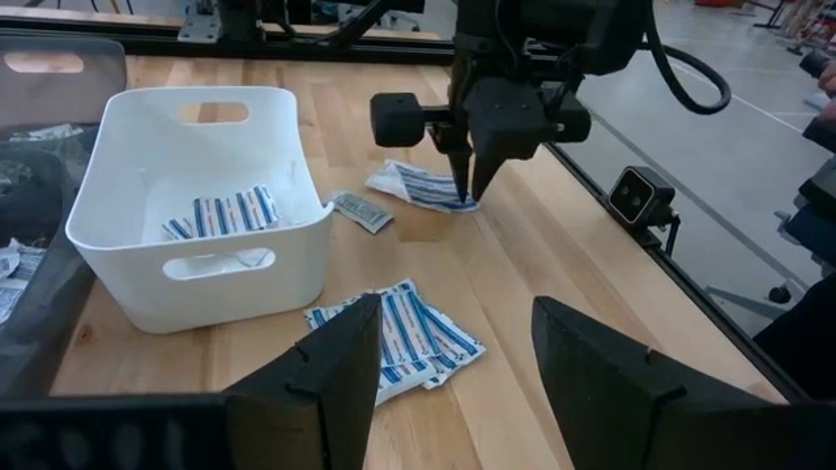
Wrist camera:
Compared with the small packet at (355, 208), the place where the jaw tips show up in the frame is lower.
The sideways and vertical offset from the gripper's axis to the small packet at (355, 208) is 0.07 meters left and 0.05 meters down.
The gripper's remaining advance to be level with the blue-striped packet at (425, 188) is 0.32 meters.
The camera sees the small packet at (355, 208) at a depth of 0.39 meters.
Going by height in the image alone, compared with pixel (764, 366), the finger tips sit higher.
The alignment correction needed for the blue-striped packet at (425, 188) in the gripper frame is 0.01 meters left and 0.04 meters down.
